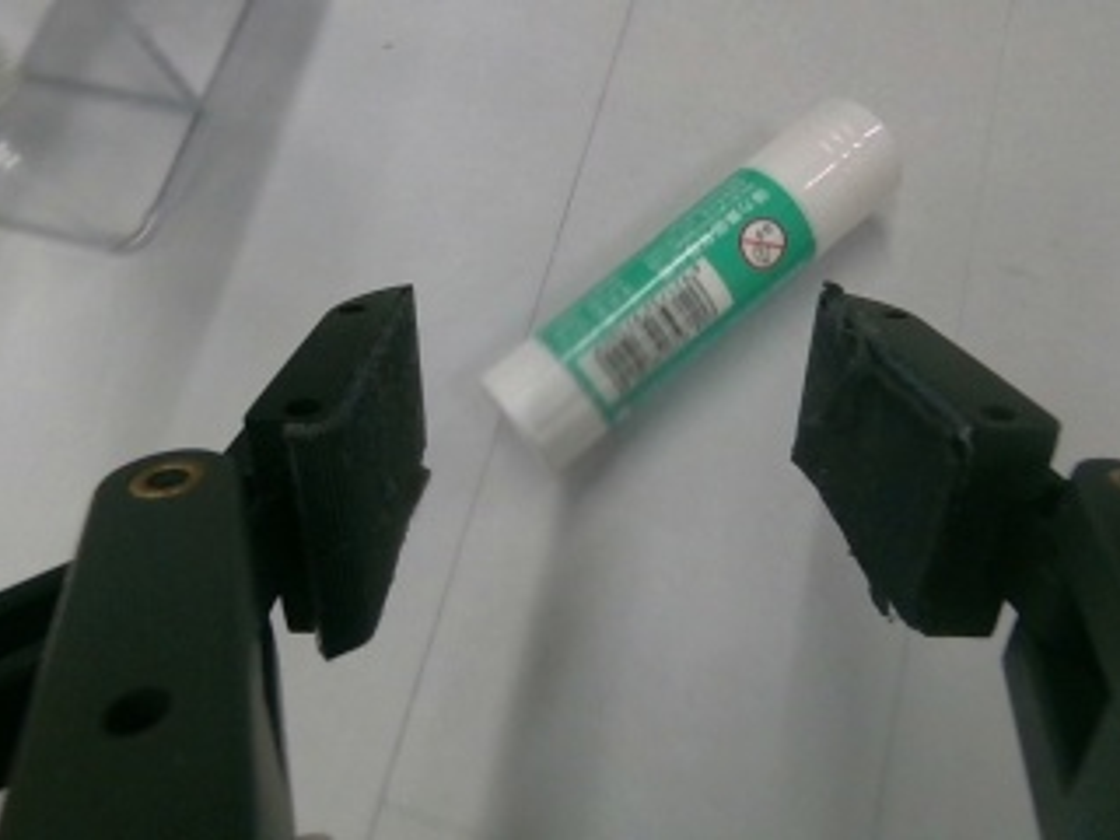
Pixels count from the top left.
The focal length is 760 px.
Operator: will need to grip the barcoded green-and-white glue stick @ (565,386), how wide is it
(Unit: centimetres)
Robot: I'd put it at 2.2 centimetres.
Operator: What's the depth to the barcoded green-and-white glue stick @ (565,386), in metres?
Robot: That's 0.144 metres.
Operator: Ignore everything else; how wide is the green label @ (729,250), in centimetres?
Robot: I'd estimate 2.2 centimetres.
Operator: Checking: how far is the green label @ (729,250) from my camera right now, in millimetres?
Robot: The camera is 148 millimetres from the green label @ (729,250).
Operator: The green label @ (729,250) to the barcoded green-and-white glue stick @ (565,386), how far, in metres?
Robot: roughly 0.042 metres
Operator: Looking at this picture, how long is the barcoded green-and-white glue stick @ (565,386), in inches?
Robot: I make the barcoded green-and-white glue stick @ (565,386) about 3.7 inches.
